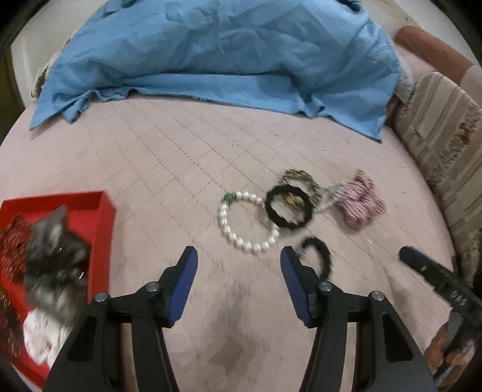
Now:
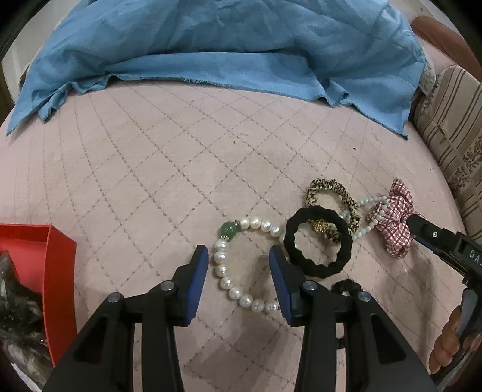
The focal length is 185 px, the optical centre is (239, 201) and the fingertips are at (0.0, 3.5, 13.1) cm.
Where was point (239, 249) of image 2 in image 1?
[235, 210]
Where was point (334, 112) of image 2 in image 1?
[311, 122]
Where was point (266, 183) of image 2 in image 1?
[253, 172]
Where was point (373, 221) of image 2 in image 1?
[333, 199]
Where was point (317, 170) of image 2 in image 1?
[291, 164]
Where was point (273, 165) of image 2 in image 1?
[258, 160]
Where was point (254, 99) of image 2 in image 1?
[246, 114]
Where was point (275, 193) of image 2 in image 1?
[259, 178]
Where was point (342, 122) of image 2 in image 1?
[316, 130]
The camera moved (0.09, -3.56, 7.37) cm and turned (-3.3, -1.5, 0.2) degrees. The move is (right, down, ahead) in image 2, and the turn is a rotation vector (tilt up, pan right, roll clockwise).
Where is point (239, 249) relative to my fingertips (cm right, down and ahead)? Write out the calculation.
In image 1: (235, 210)
Lens distortion: small
With the camera's turn undone = (235, 210) rotated by (3.3, 1.5, -0.2) degrees = (240, 199)
Shift in y = 199 - 249 = -50 px
Pixels from centre = 199 - 201 = -2 px
Depth = (focal length * move down - pixels from centre * move ahead) / shift = (185 * (-3.56) - (-2) * 7.37) / (-50) = (-658.6 - (-14.74)) / (-50) = -643.86 / (-50) = 12.9 cm
Right of the camera = (x - centre x) * depth / focal length = (239 - 239) * 12.9 / 185 = 0.0 cm
Down from the camera = (y - centre y) * depth / focal length = (249 - 201) * 12.9 / 185 = 3.3 cm
From the fingertips = (right, down, depth) - fingertips = (0.0, 3.3, 12.9) - (0.0, 3.5, 13.1) = (0.0, -0.2, -0.2) cm
Between the fingers? yes
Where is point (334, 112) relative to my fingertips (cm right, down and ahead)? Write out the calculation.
In image 1: (311, 122)
Lens distortion: too large to triangulate
Depth by eye: about 24.8 cm
Right of the camera: about 15.5 cm
Down from the camera: about -14.7 cm
From the fingertips = (right, down, depth) - fingertips = (15.5, -14.7, 24.8) - (0.0, 3.5, 13.1) = (15.5, -18.2, 11.7) cm
Between the fingers? no
